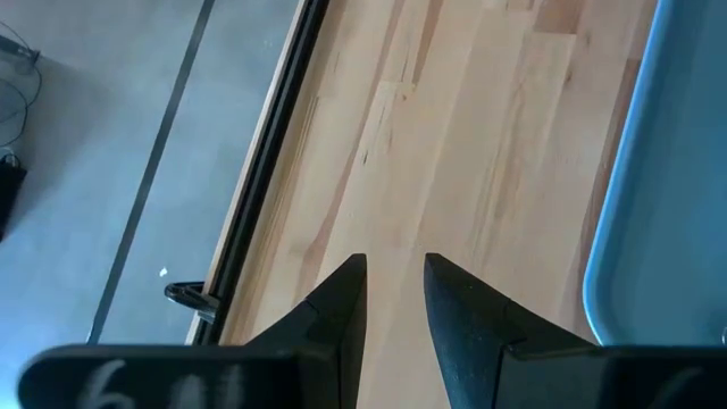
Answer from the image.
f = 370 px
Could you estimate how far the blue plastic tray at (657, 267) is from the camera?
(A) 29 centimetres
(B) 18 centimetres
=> A
